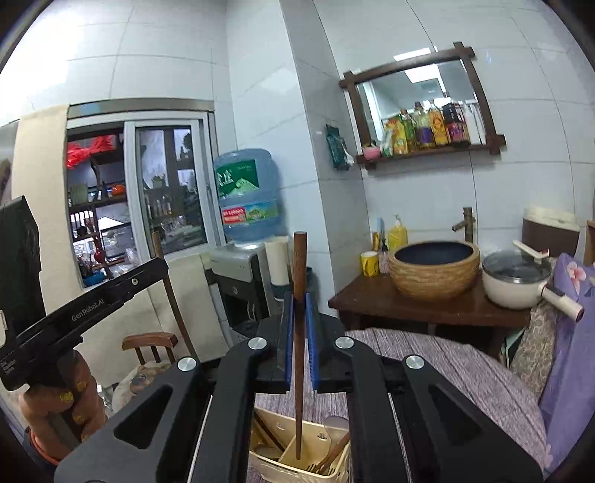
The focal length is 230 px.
If I'm looking through this camera, how far away is the spot at pixel (459, 208) (inches)?
Roughly 34.0 inches
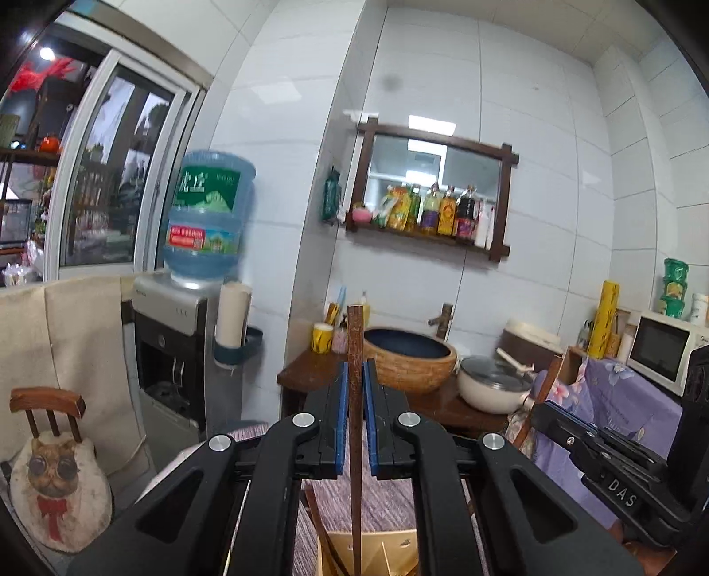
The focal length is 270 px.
If I'm looking through this camera, how far away is the spot at pixel (345, 88) (inches)?
Roughly 33.0 inches
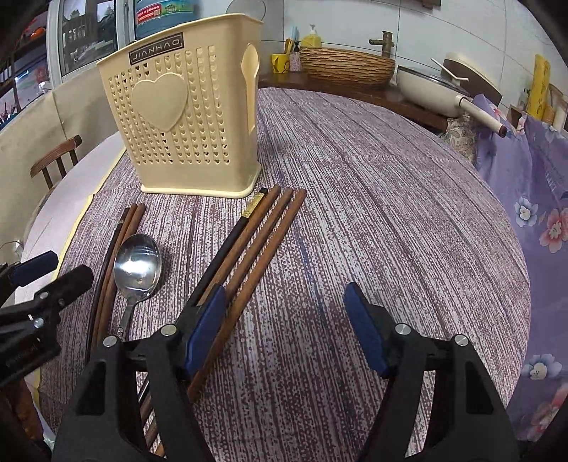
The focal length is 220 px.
If I'm looking through this camera, how far away is the spot at pixel (461, 288) (inches)?
Roughly 5.1 inches
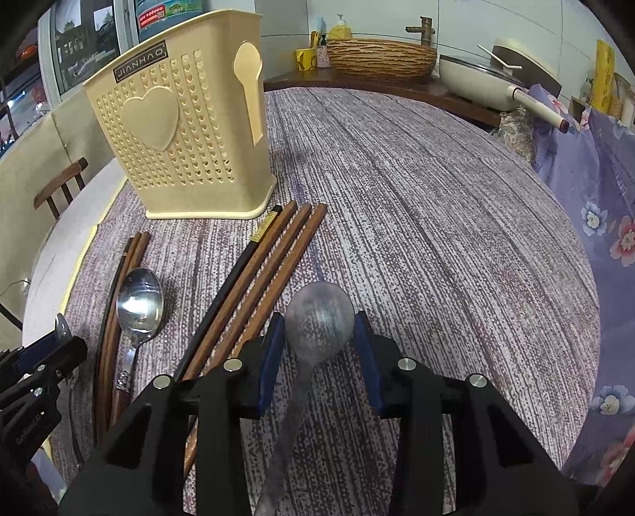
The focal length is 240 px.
If I'm looking through this camera, how far away is the spot at pixel (391, 165) (inches)?
Roughly 9.2 inches
